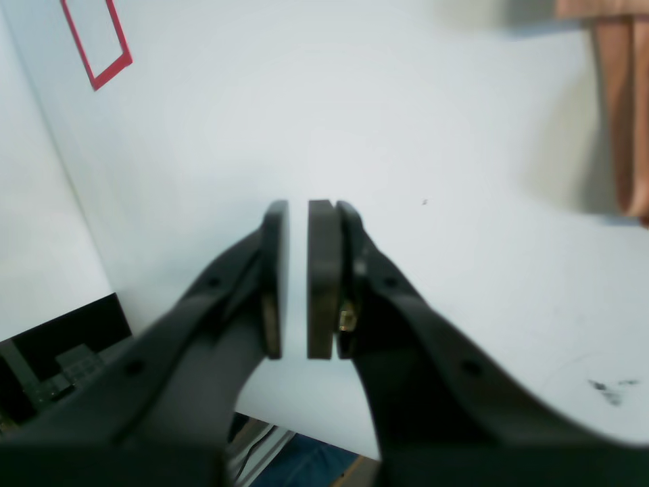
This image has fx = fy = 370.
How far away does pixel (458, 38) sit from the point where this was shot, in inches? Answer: 6.4 in
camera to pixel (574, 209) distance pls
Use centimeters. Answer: 15.6 cm
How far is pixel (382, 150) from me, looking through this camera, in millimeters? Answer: 202 mm
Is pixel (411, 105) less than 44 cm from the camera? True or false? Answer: True
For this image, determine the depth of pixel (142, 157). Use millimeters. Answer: 348 mm
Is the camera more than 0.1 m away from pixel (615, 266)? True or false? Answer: True
